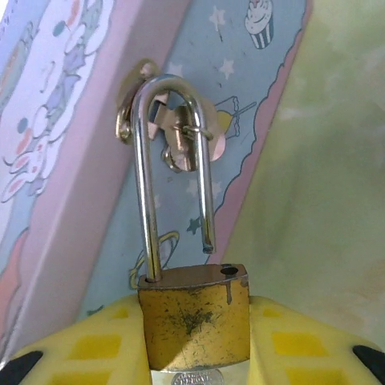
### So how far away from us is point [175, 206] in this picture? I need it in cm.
10.3

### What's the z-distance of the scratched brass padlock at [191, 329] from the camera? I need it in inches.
3.0

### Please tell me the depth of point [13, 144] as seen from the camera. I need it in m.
0.103

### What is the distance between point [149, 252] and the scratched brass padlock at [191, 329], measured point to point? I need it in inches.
0.9

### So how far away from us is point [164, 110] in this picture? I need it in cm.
8.7

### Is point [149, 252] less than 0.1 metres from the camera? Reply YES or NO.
YES.

